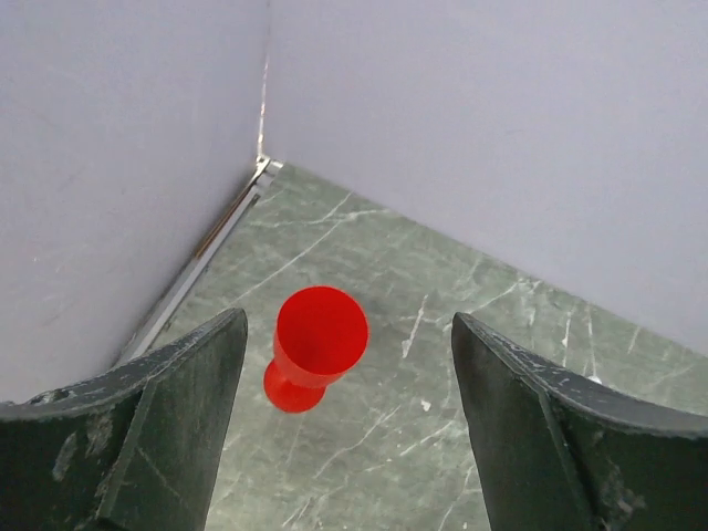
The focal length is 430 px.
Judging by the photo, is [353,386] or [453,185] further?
[453,185]

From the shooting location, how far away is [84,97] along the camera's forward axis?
0.285m

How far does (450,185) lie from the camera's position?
23.96 inches

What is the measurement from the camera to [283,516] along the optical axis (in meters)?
0.443

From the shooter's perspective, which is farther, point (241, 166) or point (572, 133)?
point (241, 166)

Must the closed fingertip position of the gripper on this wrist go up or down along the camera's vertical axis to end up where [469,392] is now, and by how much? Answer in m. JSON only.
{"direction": "down", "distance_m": 0.018}

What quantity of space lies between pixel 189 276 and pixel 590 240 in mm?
546

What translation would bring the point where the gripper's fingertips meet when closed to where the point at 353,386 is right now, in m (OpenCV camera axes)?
(-0.001, 0.125, 0.379)

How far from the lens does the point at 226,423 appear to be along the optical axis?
0.429 ft

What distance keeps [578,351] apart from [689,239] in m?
0.207

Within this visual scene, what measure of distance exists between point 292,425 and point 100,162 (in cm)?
33.0

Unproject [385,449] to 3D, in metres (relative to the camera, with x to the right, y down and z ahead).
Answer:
(0.038, 0.210, 0.500)

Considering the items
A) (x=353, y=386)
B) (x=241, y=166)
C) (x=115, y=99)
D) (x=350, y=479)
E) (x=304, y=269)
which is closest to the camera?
(x=115, y=99)

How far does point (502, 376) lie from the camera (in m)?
0.099

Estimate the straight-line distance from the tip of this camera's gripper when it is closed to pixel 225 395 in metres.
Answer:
0.048

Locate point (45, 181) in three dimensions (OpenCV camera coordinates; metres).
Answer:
(-0.203, -0.057, 0.283)

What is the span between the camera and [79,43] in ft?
0.859

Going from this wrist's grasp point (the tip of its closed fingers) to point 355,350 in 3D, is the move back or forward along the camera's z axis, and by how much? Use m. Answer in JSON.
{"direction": "forward", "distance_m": 0.246}

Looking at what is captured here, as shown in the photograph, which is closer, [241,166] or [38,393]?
[38,393]

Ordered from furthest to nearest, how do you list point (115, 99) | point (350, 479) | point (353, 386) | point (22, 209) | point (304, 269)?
point (304, 269)
point (353, 386)
point (350, 479)
point (115, 99)
point (22, 209)

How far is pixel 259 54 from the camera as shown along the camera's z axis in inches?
20.64

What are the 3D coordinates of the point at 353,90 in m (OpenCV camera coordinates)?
(0.001, -0.225, 0.544)

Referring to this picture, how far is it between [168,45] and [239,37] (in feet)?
0.428

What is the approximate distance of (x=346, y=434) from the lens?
49.9 cm

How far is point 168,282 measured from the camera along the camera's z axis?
56.0 centimetres

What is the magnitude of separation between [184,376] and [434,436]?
47.9 cm

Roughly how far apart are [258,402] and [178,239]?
220 mm
